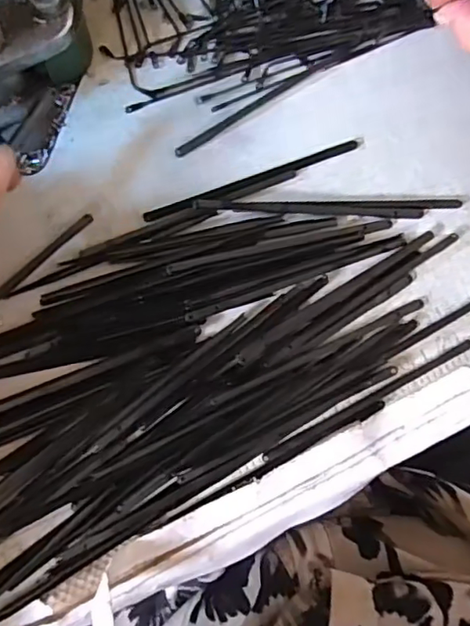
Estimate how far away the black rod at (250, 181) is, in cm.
25.1
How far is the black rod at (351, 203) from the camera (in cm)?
24.8
